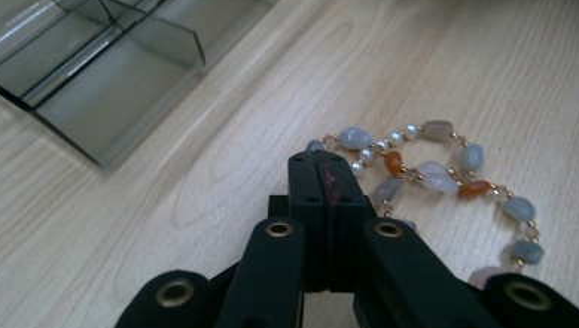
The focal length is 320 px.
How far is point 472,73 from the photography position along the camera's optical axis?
140 mm

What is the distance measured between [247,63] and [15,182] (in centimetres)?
11.1

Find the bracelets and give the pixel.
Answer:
(429,176)

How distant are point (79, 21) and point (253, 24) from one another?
0.100 meters

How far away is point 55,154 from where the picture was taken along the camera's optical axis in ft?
0.443

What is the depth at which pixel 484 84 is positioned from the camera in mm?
137

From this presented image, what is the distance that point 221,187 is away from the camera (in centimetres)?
12.2

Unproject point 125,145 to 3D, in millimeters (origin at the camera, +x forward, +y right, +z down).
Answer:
(134, -69, -8)

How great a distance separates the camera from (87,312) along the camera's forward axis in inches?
4.11

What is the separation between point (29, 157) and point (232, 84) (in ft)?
0.305

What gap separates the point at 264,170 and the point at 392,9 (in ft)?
0.357

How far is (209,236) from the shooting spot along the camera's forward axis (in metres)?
0.114

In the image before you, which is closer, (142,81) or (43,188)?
(43,188)

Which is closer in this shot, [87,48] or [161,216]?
[161,216]

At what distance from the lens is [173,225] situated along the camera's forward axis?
116mm

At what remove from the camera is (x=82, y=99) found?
14.8 cm

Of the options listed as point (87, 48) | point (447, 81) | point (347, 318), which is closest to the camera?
point (347, 318)

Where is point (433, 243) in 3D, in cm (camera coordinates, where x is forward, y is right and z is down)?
(10.7, 4.7, 2.6)
